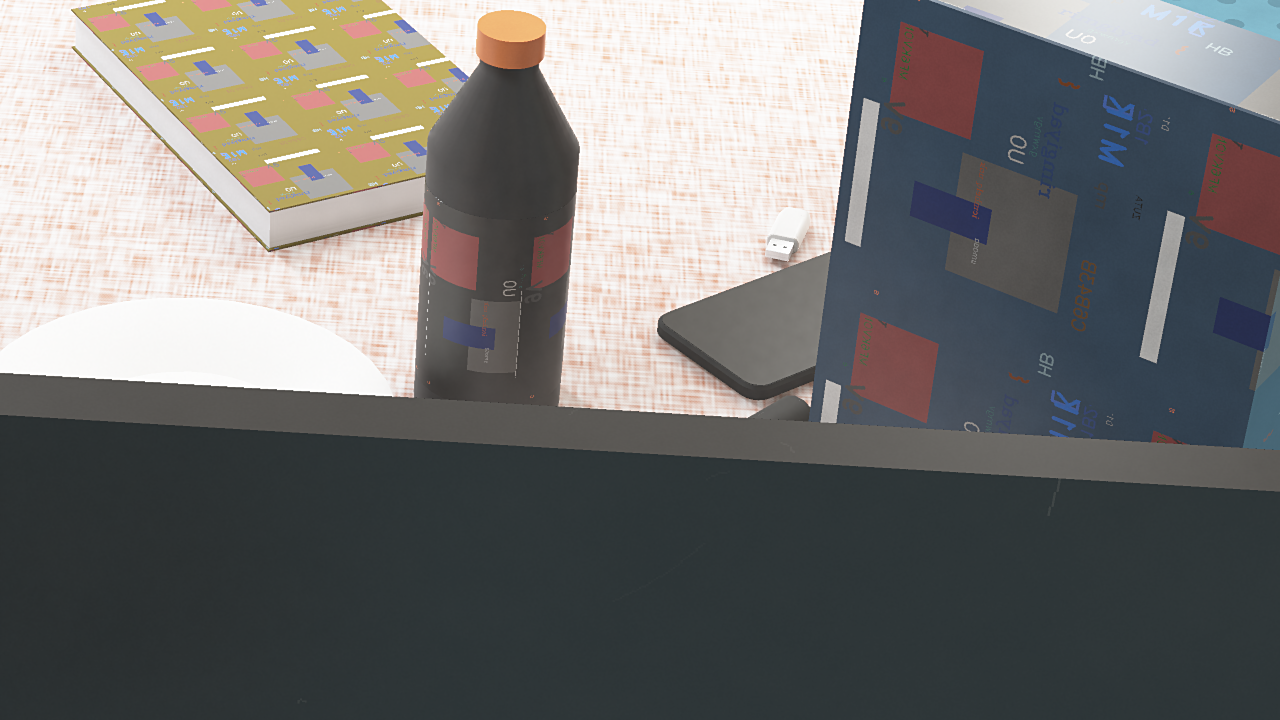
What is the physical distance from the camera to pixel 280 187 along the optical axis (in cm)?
164.9

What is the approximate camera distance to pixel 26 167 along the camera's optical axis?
1.691 meters

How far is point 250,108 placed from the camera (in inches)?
67.46

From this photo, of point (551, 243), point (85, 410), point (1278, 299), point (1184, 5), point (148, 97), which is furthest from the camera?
point (1184, 5)

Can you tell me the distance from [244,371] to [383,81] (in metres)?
0.262

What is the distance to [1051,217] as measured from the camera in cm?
126.7

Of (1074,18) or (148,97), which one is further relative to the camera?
(148,97)

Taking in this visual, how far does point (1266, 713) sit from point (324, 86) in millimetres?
901

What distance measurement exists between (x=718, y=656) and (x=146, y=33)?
92.8cm

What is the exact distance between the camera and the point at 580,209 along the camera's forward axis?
1.701 metres

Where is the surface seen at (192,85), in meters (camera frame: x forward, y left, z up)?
(1.729, 0.230, 0.141)

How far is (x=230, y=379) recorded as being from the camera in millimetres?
1538

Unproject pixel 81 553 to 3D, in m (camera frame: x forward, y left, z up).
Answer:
(0.904, 0.150, -0.052)

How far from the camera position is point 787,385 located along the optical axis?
1570mm

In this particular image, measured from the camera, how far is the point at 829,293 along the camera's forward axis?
1.341 meters

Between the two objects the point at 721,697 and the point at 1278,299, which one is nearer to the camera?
the point at 721,697

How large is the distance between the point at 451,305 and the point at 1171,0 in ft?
7.849
